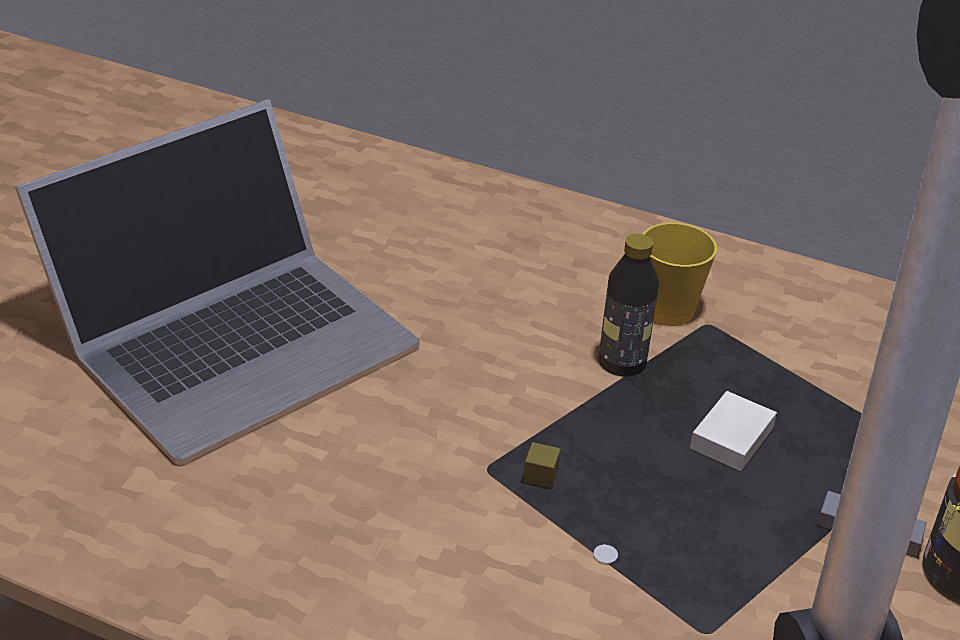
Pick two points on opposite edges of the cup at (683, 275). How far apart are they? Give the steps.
True size ≈ 11.7 cm
Endpoints: (678, 223), (689, 320)
Size in pixels = √((689 − 678)² + (320 − 223)²) = 98 px
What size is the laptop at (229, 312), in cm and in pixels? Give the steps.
True size ≈ 35.5 cm
Endpoints: (145, 141), (280, 415)
Size in pixels = √((280 − 145)² + (415 − 141)²) = 305 px
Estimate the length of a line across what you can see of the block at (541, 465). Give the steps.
True size ≈ 4.1 cm
Endpoints: (537, 484), (546, 445)
Size in pixels = √((546 − 537)² + (484 − 445)²) = 40 px
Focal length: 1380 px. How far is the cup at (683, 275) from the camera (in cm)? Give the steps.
Depth = focal length × true size ÷ size in pixels = 1380 × 11.7 ÷ 98 = 164.8 cm
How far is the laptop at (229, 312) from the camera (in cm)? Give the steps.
Depth = focal length × true size ÷ size in pixels = 1380 × 35.5 ÷ 305 = 160.6 cm
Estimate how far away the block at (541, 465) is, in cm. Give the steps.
Depth = focal length × true size ÷ size in pixels = 1380 × 4.1 ÷ 40 = 141.4 cm
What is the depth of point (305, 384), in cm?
151.9
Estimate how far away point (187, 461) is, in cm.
142.8
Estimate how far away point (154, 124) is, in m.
1.965
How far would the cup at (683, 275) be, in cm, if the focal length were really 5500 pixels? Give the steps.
Depth = focal length × true size ÷ size in pixels = 5500 × 11.7 ÷ 98 = 656.6 cm
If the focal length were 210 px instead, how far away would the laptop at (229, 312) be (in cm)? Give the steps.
Depth = focal length × true size ÷ size in pixels = 210 × 35.5 ÷ 305 = 24.4 cm
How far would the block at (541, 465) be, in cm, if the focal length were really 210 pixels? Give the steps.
Depth = focal length × true size ÷ size in pixels = 210 × 4.1 ÷ 40 = 21.5 cm
